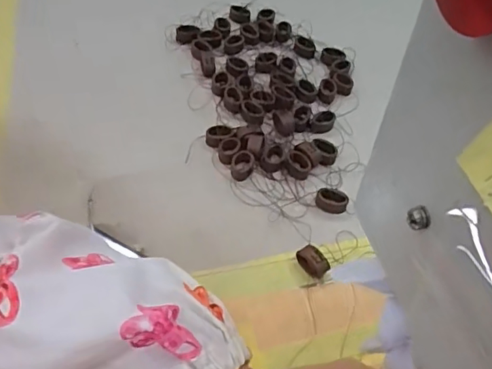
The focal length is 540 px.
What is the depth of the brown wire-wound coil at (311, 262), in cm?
32.5
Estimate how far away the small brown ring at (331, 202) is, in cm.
35.9
